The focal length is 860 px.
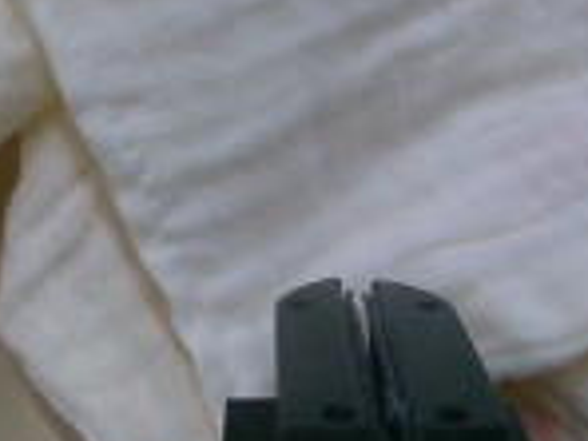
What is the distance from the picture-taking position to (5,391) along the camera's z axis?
12.1 centimetres

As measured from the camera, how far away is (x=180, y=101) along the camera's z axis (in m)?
0.123

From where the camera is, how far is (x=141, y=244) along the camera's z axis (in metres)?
0.112

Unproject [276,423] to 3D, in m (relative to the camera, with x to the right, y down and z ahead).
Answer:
(-0.002, 0.019, 0.078)

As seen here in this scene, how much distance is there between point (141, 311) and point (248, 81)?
0.037 m

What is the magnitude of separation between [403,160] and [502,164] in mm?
13

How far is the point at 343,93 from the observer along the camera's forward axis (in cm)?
12.1

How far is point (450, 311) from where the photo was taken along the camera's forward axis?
89 mm

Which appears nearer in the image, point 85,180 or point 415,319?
point 415,319

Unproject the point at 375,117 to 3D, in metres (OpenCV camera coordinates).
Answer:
(0.011, -0.014, 0.120)

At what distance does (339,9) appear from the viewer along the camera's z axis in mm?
129

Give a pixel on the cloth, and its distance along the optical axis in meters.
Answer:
[550, 65], 0.119 meters

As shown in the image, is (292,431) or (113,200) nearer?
(292,431)

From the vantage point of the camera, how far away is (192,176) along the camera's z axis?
0.116 m

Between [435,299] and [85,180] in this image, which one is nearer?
[435,299]

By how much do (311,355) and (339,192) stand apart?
0.035 meters

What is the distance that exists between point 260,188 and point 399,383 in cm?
4.3

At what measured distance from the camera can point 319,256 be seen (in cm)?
10.9
